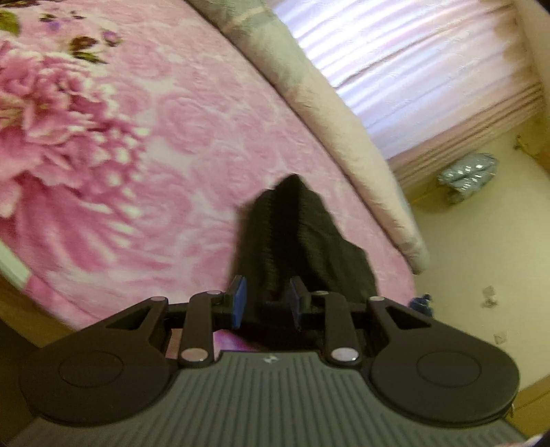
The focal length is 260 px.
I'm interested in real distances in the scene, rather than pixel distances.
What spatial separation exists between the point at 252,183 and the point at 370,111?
1.90 m

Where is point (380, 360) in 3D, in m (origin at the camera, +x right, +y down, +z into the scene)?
(0.028, 0.037, 0.054)

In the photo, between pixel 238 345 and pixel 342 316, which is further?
pixel 238 345

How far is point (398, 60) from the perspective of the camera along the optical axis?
151.5 cm

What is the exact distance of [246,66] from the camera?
0.62m

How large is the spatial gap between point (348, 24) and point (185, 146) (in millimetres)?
1863

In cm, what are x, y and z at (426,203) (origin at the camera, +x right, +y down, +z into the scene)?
(154.4, -14.1, 220.8)

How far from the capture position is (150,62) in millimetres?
295

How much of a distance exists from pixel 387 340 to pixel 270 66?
2.499 ft

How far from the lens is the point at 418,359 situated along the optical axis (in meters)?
0.05

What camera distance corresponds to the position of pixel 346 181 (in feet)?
2.81

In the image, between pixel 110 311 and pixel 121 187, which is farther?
pixel 121 187

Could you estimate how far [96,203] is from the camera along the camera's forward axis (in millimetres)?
169

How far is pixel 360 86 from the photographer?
68.24 inches

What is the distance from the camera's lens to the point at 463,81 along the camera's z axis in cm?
144.2

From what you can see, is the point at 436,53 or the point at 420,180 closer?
the point at 436,53

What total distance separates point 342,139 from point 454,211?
1.82 meters

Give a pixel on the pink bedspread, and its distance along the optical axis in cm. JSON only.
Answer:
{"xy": [144, 144], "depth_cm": 23.2}
